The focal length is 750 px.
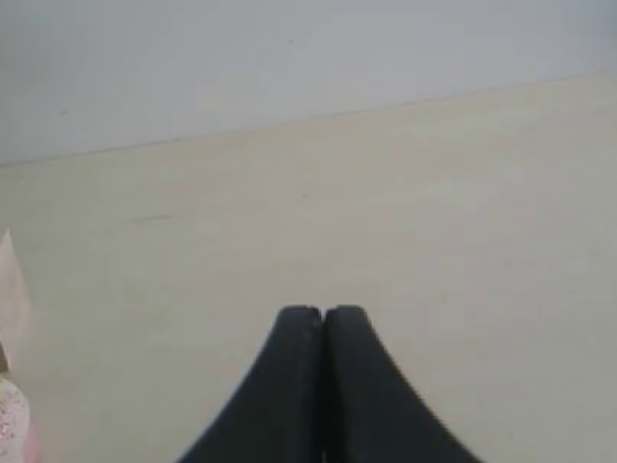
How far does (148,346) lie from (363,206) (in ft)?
0.62

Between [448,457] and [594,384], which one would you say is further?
[594,384]

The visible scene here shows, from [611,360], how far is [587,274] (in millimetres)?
73

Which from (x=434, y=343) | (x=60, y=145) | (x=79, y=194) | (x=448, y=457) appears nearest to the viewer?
(x=448, y=457)

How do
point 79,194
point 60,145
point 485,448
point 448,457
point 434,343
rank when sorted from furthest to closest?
1. point 60,145
2. point 79,194
3. point 434,343
4. point 485,448
5. point 448,457

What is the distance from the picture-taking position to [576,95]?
0.68 metres

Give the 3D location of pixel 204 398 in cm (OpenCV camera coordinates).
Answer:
(-5.4, 8.6, 40.5)

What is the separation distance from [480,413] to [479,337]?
55mm

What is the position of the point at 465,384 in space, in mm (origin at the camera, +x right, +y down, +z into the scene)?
(80, 77, 392)

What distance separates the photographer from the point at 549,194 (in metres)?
0.54

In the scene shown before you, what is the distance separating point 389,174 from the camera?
0.59m

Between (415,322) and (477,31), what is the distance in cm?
34.6

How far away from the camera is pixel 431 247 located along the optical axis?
498 mm

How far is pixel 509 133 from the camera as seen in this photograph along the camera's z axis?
0.63 metres

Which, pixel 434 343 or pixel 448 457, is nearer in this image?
pixel 448 457

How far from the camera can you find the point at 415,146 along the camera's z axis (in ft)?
2.05

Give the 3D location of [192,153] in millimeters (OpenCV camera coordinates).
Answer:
(-103, -69, 663)

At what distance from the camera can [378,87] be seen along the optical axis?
2.263 feet

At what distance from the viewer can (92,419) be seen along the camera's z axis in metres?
0.40

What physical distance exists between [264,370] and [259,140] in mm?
582

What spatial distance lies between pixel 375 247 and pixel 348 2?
252 mm

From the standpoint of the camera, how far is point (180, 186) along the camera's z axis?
1.999 ft
